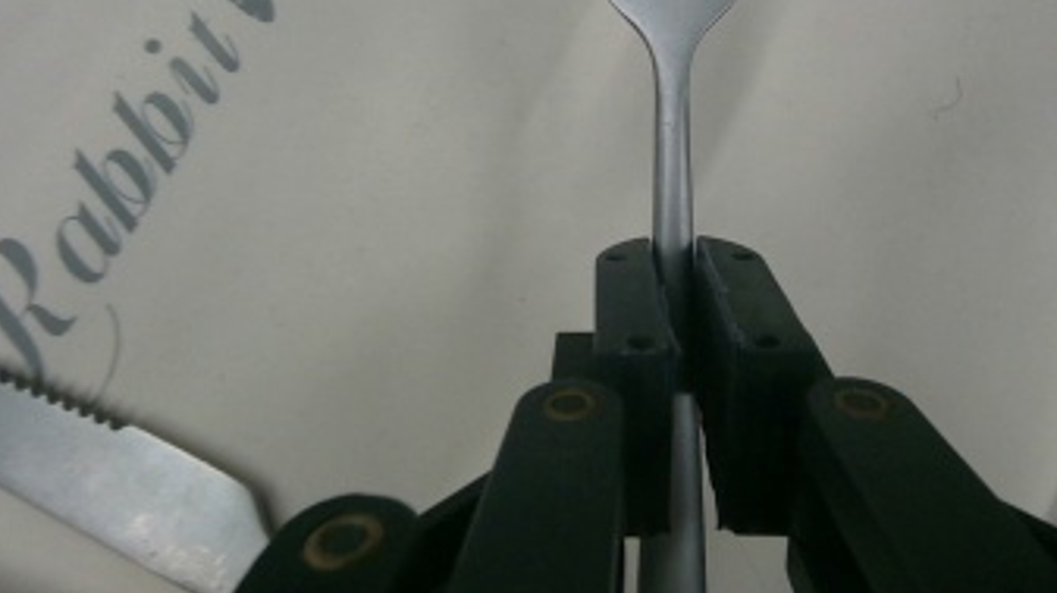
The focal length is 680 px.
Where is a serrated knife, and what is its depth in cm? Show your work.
Pixel: (95, 462)
Endpoints: (74, 526), (123, 428)
Span in the image = sqrt((123 - 74)^2 + (526 - 428)^2) = 110 px
Actual span: about 1.9 cm
Distance = focal length * actual span / span in the image = 680 * 1.9 / 110 = 11.7 cm
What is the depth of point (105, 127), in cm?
13.4
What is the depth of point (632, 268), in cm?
9.3
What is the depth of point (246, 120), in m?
0.138
